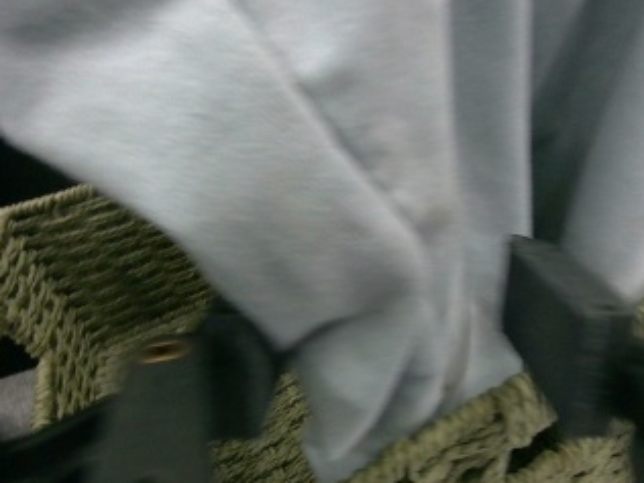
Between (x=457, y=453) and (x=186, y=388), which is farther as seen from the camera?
(x=457, y=453)

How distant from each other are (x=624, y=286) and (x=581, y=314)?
53 millimetres

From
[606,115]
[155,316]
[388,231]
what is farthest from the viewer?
[155,316]

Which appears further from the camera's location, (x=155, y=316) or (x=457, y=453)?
(x=155, y=316)

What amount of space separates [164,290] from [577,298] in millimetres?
308

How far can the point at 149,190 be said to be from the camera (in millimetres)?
78

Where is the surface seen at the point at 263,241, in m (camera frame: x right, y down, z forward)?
(-0.010, 0.000, 0.083)

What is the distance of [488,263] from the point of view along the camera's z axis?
0.307 feet

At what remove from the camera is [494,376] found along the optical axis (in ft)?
0.32

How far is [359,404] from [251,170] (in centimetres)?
5.7

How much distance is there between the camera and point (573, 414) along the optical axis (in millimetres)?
68

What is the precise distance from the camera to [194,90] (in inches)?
2.98

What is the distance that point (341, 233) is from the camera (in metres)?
0.08

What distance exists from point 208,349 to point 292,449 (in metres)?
0.18

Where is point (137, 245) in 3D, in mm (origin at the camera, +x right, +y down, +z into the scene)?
(-123, 3, 310)

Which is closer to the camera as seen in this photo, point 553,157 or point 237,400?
point 237,400

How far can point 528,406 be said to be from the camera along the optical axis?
102 millimetres

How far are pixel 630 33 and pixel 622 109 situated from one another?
1.7 cm

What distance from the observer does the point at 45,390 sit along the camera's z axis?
0.21 meters

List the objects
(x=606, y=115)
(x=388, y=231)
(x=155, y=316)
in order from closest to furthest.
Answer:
1. (x=388, y=231)
2. (x=606, y=115)
3. (x=155, y=316)

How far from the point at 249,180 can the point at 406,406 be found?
0.209 ft

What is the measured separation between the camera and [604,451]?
5.51 inches

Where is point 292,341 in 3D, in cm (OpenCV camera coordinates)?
(-0.5, 1.8, 7.9)
